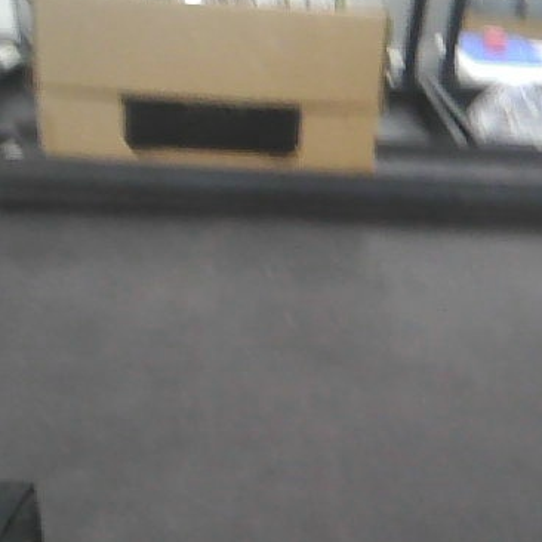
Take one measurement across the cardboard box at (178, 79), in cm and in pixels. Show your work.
Physical span ≈ 45.7 cm
Opposite edges: (36, 72), (381, 91)
Span in the image = √((381 - 36)² + (91 - 72)²) = 346 px
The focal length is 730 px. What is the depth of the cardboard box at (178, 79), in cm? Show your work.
Distance from the camera = focal length × physical span / span in the image = 730 × 45.7 / 346 = 96.4 cm
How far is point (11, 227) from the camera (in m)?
0.99
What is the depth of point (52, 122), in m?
1.00
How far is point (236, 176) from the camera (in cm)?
102.6
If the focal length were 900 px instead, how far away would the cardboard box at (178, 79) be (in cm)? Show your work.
Distance from the camera = focal length × physical span / span in the image = 900 × 45.7 / 346 = 118.9 cm
